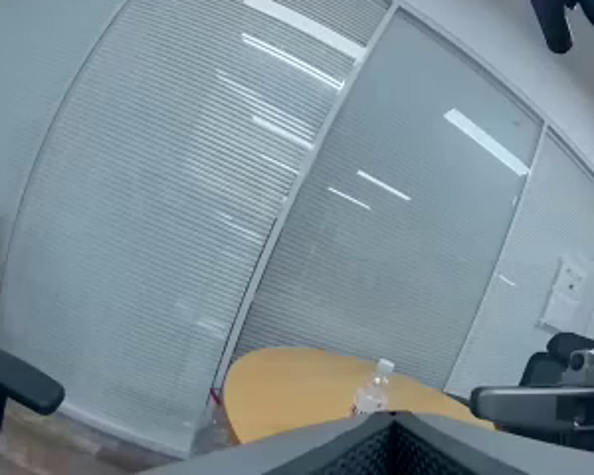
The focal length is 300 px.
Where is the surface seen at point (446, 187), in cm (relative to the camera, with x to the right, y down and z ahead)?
(68.4, -25.2, 127.1)

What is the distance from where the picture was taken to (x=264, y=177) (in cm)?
126.1

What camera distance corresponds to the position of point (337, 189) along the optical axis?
1.258 meters

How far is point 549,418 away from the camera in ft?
0.479

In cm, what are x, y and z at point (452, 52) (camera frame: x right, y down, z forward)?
(73.1, -98.5, 127.3)

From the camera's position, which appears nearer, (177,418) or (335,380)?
(335,380)

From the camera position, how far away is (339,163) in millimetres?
1261

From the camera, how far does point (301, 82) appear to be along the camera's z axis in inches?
49.65

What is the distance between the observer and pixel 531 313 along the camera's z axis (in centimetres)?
129.3

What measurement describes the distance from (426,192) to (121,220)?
51.79 inches

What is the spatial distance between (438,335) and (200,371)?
3.613 ft

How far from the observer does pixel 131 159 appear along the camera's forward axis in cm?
124.2

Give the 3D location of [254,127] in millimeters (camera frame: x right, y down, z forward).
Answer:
(-187, -454, 1257)

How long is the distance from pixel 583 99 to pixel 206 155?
7.578ft

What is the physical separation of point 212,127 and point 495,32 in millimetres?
1615

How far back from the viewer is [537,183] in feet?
4.239

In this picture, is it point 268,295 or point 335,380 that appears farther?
point 268,295

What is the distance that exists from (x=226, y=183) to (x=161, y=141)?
331 millimetres

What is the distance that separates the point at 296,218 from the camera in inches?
49.40
